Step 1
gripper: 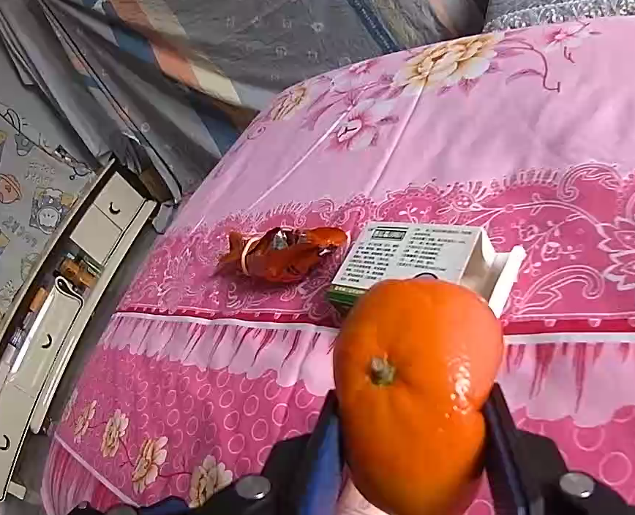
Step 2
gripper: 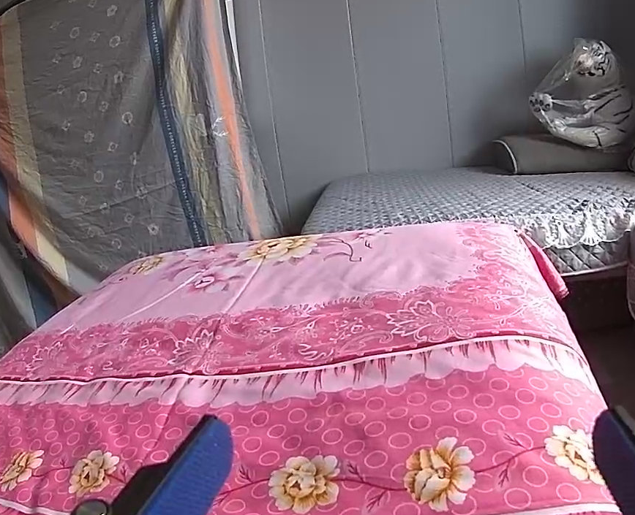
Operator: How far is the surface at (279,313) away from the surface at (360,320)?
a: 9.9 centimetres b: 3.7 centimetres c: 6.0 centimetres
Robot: a
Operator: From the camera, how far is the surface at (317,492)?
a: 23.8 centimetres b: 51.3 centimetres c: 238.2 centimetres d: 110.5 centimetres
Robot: a
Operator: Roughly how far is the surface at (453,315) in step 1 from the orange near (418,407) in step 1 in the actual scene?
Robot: 2.6 centimetres.
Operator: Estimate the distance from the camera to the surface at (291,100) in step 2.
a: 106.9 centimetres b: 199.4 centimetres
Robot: b
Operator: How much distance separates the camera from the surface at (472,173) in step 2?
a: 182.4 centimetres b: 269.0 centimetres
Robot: a
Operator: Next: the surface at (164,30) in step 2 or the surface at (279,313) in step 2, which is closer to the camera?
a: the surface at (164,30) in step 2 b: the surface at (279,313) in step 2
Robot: b
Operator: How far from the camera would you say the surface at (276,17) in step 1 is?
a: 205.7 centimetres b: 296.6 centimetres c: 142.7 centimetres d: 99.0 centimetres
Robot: c
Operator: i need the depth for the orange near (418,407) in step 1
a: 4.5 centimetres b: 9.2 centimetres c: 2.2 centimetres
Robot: b
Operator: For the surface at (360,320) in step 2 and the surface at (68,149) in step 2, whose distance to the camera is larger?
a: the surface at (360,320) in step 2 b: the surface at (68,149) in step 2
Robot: b
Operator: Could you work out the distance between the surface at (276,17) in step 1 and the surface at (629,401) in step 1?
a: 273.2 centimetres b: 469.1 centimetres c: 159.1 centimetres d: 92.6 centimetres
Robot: c
